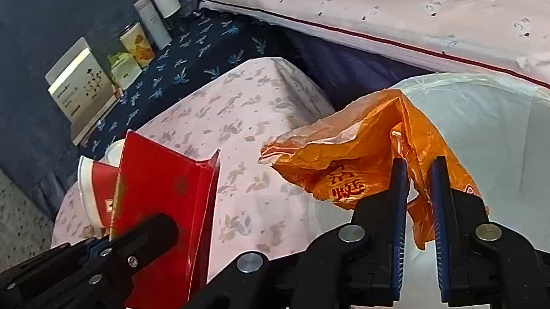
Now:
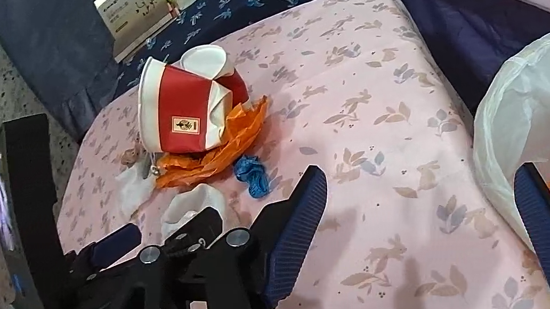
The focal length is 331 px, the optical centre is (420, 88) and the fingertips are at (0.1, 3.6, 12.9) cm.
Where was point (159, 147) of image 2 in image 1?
[101, 224]
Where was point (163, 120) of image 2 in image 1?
[100, 203]
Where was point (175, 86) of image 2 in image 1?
[102, 176]
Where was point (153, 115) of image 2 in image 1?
[91, 201]
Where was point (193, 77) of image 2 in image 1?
[112, 170]
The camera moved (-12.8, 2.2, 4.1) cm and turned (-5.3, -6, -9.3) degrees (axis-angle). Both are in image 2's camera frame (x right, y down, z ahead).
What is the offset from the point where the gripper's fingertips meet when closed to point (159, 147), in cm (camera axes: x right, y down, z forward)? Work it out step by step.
Same point in image 1: (101, 224)
Lens distortion: too large to triangulate
Depth ~ 22.8 cm
Right of the camera ~ -23.7 cm
Down from the camera ~ 5.4 cm
Offset = (right, down, depth) - fingertips = (-23.7, 5.4, 22.8) - (0.1, 3.6, 12.9) = (-23.8, 1.8, 9.9) cm
Between the fingers? no
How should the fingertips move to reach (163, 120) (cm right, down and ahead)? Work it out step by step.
Same point in image 1: (100, 203)
Lens distortion: too large to triangulate
Depth ~ 22.7 cm
Right of the camera ~ -22.7 cm
Down from the camera ~ 2.9 cm
Offset = (right, down, depth) - fingertips = (-22.7, 2.9, 22.7) - (0.1, 3.6, 12.9) = (-22.8, -0.7, 9.8) cm
Between the fingers? no
